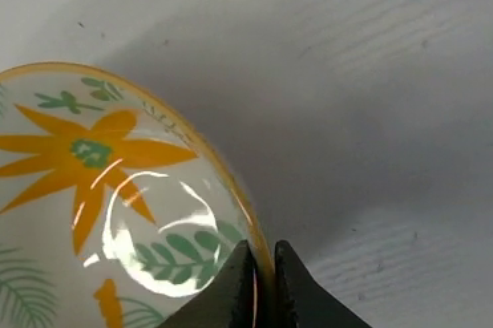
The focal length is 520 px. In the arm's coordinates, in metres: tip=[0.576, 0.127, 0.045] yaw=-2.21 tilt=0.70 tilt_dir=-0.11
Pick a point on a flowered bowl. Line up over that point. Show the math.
Flowered bowl: at (81, 215)
Going straight down, the gripper lands at: (266, 243)
Gap right in the picture: about -0.077 m
Gap up in the picture: about -0.006 m, after correcting for the viewing angle (in raw pixels, the point is above the landing spot)
Picture right, in the arm's axes = (cos(yaw), sin(yaw)) = (cos(-2.21), sin(-2.21)) = (-0.597, -0.803)
Picture up, in the arm's axes = (-sin(yaw), cos(yaw)) = (0.803, -0.597)
Move = gap right * picture right + gap up * picture up = -0.077 * (-0.597, -0.803) + (-0.006) * (0.803, -0.597) = (0.041, 0.065) m
New position = tip + move = (0.576, 0.127) + (0.041, 0.065) = (0.617, 0.192) m
Distance to move = sqrt(0.041^2 + 0.065^2) = 0.077 m
Lined up already (within 0.02 m)? 0.077 >= 0.02, so no
